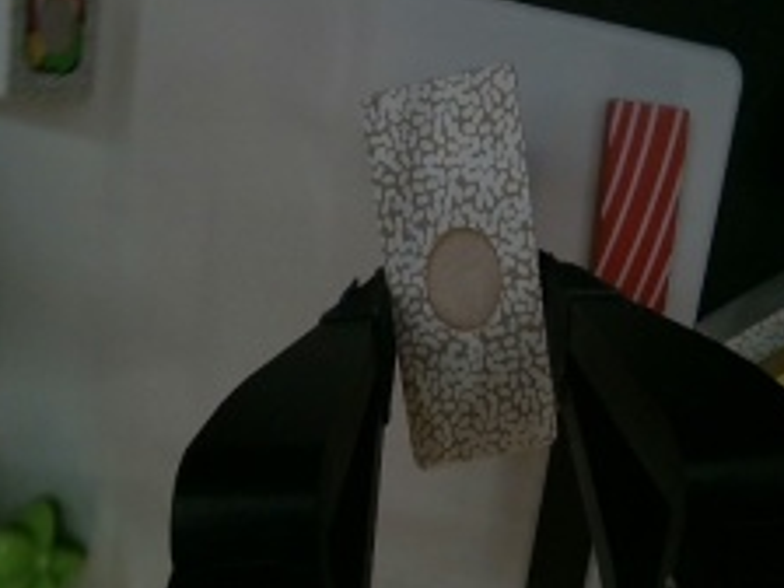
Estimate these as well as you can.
Of the rice at (456, 267) and the red striped strip at (645, 183), the more distant from the viewpoint is the red striped strip.
The width across the rice at (456, 267) works out to 3.5 centimeters.
